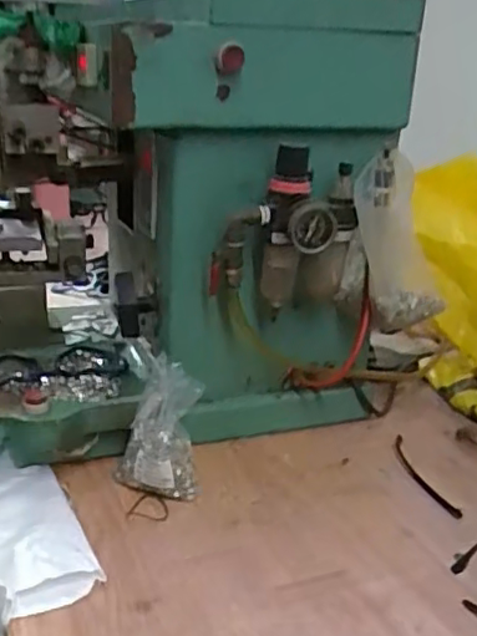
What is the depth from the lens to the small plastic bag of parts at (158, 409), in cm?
64.4
